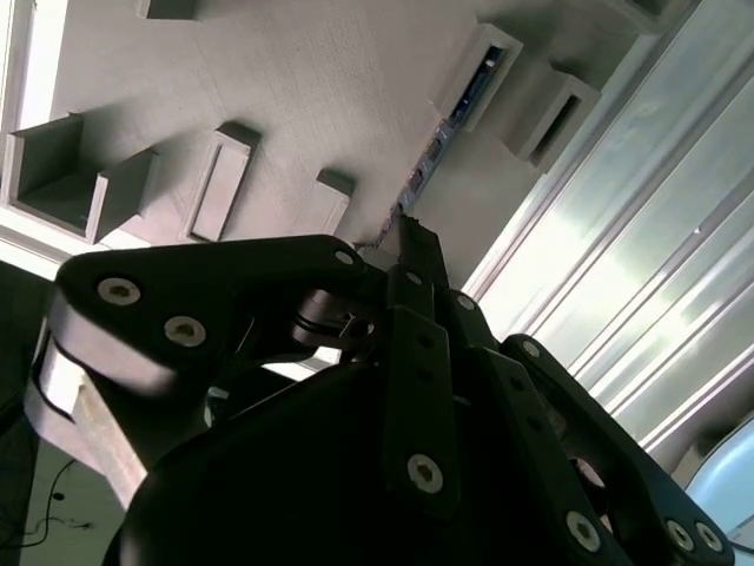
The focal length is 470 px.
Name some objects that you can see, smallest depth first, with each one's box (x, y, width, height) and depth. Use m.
gray slotted block: [430, 24, 93, 107]; 0.175 m
gray slotted block: [501, 65, 99, 107]; 0.178 m
gray slotted block: [0, 114, 153, 129]; 0.198 m
gray slotted block: [180, 123, 80, 119]; 0.198 m
gray slotted block: [296, 170, 59, 65]; 0.208 m
light blue round object: [687, 419, 67, 147]; 0.261 m

